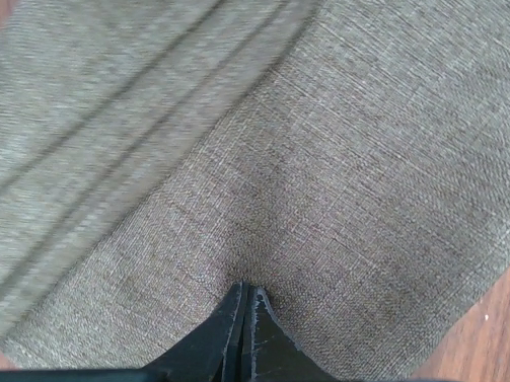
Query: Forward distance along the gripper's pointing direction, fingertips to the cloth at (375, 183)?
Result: 0.021 m
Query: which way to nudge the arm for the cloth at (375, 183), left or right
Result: right
